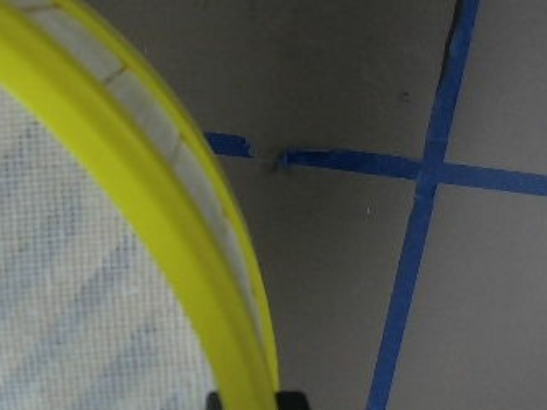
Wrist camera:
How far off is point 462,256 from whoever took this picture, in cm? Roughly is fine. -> Approx. 37 cm.
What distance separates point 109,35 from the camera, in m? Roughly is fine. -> Approx. 0.14 m.
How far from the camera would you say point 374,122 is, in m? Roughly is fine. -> Approx. 0.34 m.
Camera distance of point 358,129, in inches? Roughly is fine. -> Approx. 14 in.
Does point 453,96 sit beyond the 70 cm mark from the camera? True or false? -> False.
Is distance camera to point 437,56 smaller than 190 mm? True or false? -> False.
